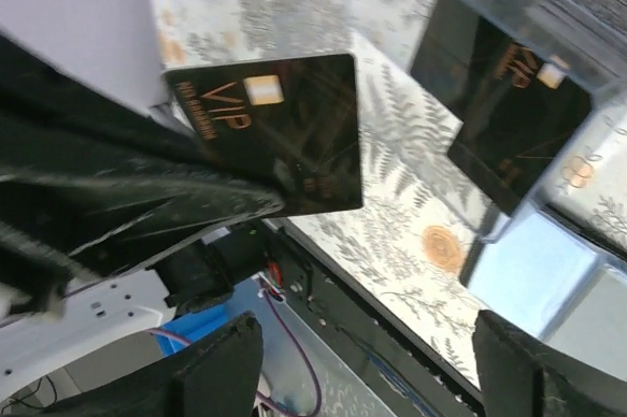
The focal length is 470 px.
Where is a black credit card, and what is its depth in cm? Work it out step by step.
Location: (269, 110)
Edge pixels: (201, 145), (357, 131)
Span in the image = √((357 − 201)² + (145 − 131)²) = 157 px
Actual span ≈ 5.2 cm
Depth = focal length × actual span ÷ span in the image = 470 × 5.2 ÷ 157 = 15.6 cm
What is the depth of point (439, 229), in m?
0.36
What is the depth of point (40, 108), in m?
0.14
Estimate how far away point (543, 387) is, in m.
0.09
